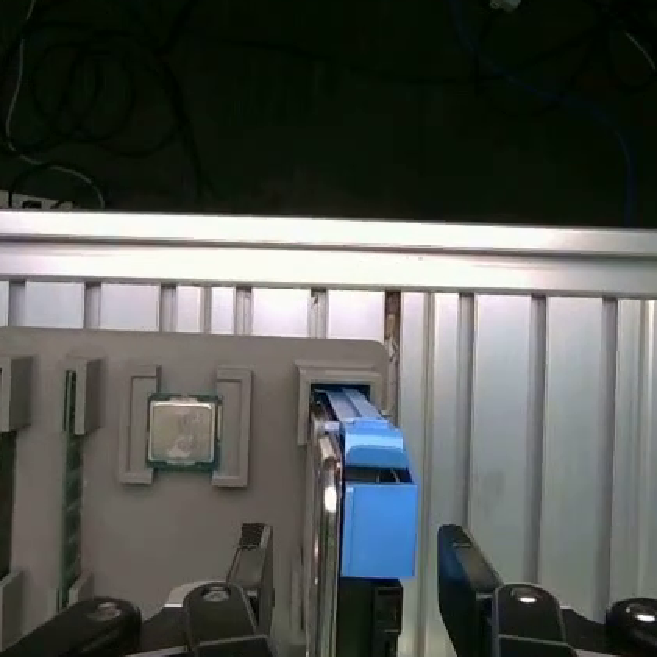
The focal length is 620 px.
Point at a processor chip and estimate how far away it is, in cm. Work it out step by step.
Position in the image: (181, 433)
Edges: (146, 430), (218, 433)
Apparent size = sqrt((218 - 146)**2 + (433 - 430)**2) = 72 px
Real size ~ 3.6 cm
Depth = focal length * real size / apparent size = 620 * 3.6 / 72 = 31.0 cm
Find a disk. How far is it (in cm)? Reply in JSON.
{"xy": [364, 509], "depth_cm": 17.0}
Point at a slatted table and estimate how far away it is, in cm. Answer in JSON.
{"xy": [600, 397], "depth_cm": 33.5}
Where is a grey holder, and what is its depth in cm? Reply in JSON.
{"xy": [264, 365], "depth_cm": 31.9}
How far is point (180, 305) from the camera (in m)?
0.33
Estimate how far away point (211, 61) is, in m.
1.15
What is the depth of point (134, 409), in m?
0.31
